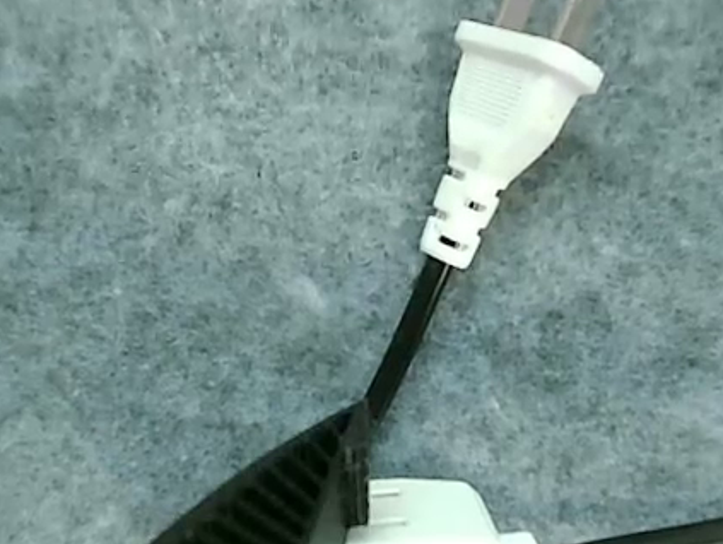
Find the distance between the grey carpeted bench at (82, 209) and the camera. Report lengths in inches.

5.8 inches

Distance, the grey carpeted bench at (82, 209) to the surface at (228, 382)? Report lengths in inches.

1.6 inches

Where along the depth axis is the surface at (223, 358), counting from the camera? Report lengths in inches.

5.6 inches

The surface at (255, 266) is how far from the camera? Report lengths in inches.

5.6 inches

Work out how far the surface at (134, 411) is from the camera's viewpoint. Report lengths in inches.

5.7 inches

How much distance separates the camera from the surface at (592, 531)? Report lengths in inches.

5.3 inches

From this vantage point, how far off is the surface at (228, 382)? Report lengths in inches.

5.6 inches

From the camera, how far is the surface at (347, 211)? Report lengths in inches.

5.5 inches

